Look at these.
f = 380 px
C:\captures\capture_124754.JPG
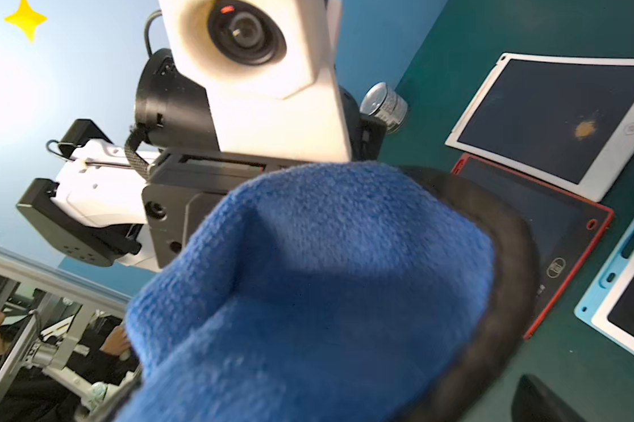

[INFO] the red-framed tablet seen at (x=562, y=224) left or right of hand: Right.
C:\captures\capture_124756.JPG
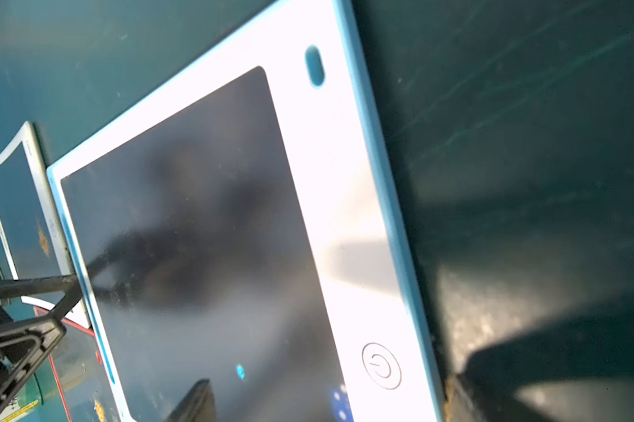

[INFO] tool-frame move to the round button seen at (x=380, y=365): Right 1.6 centimeters; up 0.0 centimeters; forward 1.3 centimeters.
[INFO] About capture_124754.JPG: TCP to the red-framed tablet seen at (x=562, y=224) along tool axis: 28.4 centimeters.
